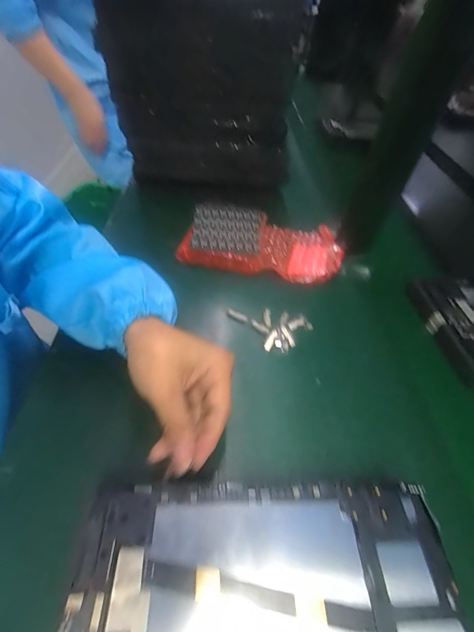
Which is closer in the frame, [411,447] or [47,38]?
[411,447]

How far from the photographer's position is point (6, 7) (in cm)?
63.8

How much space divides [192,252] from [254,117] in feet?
0.69

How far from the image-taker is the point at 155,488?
0.21 m

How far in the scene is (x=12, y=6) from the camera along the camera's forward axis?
0.64 m

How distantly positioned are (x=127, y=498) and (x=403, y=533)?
0.19 m

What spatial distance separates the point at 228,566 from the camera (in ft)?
0.61

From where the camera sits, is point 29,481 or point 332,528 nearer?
point 332,528

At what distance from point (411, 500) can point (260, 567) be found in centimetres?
12.0

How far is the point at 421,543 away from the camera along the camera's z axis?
0.20 m

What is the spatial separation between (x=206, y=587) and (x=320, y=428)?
14.6cm

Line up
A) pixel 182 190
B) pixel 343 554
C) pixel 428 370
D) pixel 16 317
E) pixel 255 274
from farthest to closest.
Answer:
pixel 182 190 → pixel 255 274 → pixel 428 370 → pixel 16 317 → pixel 343 554

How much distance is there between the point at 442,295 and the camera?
0.37 meters

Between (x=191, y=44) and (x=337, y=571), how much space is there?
56.6 cm

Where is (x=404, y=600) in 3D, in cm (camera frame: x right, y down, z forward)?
(10.3, 17.6, 18.0)

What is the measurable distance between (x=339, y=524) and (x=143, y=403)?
0.22 meters

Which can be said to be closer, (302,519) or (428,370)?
(302,519)

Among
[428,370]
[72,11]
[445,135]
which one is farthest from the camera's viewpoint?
[445,135]

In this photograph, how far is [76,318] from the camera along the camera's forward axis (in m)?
0.23

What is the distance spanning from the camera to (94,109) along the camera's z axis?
860mm

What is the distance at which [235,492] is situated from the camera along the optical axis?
0.21 m

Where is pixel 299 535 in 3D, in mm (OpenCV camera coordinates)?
(43, 149, 197)

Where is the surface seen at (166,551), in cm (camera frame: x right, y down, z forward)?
(-4.6, 15.2, 18.8)
